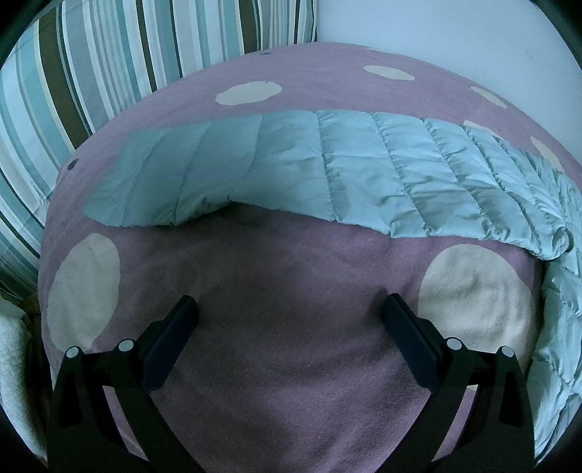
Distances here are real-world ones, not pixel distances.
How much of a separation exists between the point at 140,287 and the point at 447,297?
17.2cm

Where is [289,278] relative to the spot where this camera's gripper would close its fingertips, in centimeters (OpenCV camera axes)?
(-0.1, -1.4, -2.1)

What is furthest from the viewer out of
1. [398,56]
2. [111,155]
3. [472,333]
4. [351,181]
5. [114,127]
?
[398,56]

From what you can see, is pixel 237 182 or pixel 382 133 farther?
pixel 382 133

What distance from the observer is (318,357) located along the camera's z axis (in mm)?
89

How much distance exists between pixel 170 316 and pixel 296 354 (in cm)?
5.8

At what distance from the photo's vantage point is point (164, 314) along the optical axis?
0.325ft

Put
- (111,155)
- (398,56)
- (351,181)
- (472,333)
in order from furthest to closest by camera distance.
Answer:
1. (398,56)
2. (111,155)
3. (351,181)
4. (472,333)

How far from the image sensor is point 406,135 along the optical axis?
157 millimetres

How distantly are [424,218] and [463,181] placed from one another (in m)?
0.058

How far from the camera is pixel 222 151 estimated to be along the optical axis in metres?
0.156

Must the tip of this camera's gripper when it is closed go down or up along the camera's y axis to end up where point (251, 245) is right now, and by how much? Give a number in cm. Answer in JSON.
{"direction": "up", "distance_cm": 3.0}

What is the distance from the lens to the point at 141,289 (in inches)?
4.20

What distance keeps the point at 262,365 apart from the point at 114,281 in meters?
0.109

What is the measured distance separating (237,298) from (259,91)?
293mm

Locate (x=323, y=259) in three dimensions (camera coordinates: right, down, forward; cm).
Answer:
(1.6, 1.2, 11.5)

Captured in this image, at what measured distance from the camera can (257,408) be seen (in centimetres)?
7.5

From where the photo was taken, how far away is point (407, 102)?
239 millimetres

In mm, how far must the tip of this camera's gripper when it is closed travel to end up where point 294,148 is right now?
96

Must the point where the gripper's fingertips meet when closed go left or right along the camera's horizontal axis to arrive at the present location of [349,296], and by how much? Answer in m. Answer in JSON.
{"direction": "right", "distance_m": 0.028}

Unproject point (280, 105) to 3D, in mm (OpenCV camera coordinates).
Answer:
(-13, -155, 237)

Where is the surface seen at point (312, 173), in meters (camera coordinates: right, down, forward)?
(0.012, -0.038, 0.133)

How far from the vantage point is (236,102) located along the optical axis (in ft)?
0.843

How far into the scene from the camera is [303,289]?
106mm

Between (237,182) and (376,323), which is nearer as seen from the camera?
(376,323)

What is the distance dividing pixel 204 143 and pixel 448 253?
7.65 inches
